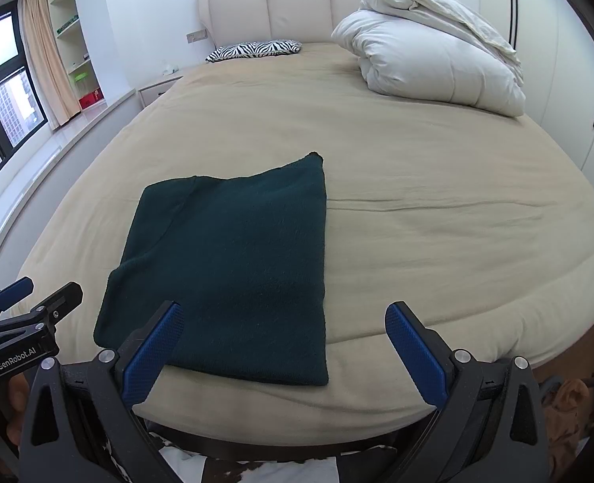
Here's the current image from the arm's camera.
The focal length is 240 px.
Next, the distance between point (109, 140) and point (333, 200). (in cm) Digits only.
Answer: 178
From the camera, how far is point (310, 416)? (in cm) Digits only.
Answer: 23
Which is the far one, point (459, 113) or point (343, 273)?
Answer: point (459, 113)
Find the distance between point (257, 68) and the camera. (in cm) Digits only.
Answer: 109
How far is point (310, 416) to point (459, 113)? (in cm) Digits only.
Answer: 97
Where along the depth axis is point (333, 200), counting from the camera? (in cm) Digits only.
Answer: 46
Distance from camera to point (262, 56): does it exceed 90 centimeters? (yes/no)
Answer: Yes
